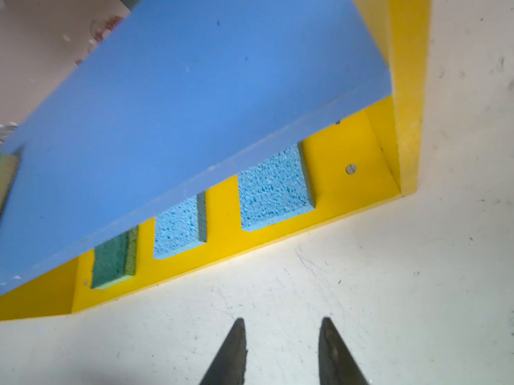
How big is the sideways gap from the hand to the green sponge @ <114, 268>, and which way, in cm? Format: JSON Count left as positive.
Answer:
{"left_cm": 21.9}
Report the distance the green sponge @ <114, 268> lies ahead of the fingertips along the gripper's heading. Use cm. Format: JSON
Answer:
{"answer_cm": 17.7}
